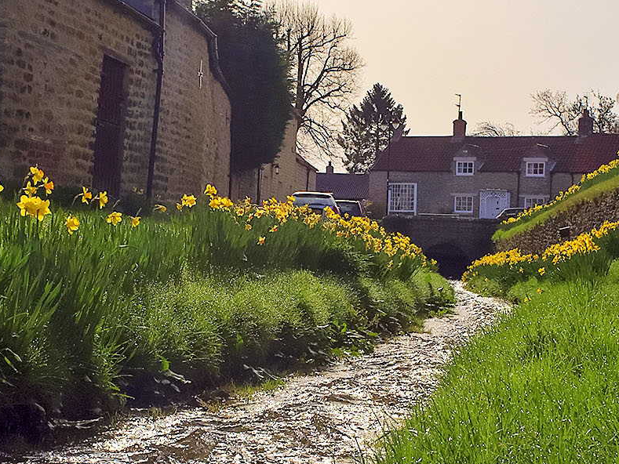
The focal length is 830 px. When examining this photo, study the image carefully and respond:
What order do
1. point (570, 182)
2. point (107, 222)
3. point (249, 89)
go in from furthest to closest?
point (570, 182) > point (249, 89) > point (107, 222)

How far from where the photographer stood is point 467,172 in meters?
56.3

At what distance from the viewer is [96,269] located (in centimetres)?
548

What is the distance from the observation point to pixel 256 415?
17.3 feet

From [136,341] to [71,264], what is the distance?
72 centimetres

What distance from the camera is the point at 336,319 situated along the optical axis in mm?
8964

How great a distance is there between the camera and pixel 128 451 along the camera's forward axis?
168 inches

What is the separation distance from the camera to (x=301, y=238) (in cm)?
1053

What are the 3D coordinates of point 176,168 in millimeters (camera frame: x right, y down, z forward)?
(-3524, -1662, 22087)

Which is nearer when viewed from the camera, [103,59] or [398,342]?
[398,342]

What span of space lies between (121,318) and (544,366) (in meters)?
2.77

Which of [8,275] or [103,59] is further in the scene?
[103,59]

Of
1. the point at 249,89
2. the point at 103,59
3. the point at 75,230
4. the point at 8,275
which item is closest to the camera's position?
the point at 8,275

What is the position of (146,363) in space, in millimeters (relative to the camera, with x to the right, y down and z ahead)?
(-1111, 895, 5587)

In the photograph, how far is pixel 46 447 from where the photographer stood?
4.31 m

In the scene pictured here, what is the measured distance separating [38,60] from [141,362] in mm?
11143

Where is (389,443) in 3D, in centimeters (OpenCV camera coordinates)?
(36, 95, 371)

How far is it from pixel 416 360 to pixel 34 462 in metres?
4.51

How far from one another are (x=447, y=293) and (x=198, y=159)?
1082 centimetres

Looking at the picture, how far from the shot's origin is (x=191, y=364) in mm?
6008

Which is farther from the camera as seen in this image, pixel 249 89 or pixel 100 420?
pixel 249 89

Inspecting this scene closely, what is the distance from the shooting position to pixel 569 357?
501 cm

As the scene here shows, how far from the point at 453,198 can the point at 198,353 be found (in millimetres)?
51164
